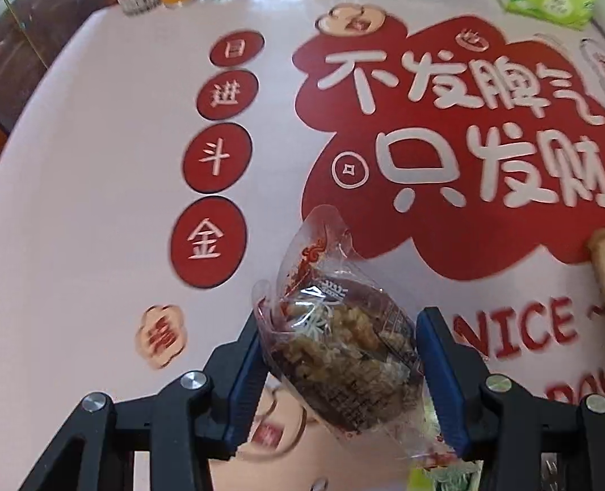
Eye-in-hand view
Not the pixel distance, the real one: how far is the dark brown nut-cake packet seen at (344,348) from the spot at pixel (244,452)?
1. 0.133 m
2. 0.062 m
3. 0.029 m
1. 0.133 m

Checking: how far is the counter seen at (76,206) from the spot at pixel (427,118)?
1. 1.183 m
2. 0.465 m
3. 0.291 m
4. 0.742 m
3. 0.291 m

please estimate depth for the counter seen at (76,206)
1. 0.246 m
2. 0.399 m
1. 0.246 m

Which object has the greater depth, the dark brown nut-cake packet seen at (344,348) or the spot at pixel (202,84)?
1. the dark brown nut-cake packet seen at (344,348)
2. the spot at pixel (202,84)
2. the spot at pixel (202,84)

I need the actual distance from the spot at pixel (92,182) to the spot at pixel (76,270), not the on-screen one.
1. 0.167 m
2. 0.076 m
2. 0.076 m

